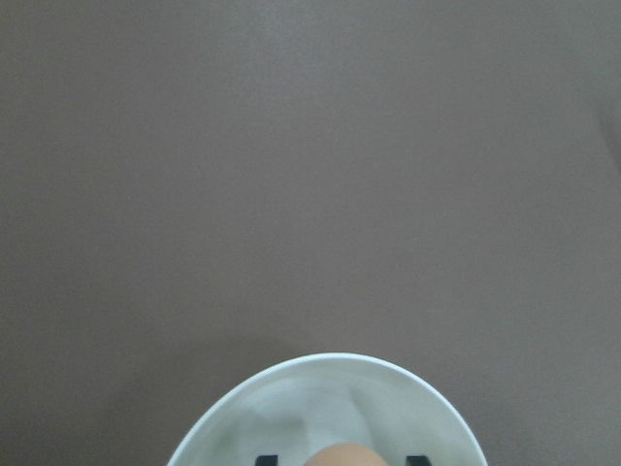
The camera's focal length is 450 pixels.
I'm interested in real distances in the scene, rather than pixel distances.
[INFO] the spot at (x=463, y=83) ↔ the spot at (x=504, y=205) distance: 7 cm
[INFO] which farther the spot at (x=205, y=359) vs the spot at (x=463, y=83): The spot at (x=463, y=83)
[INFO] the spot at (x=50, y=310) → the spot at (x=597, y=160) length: 30 cm
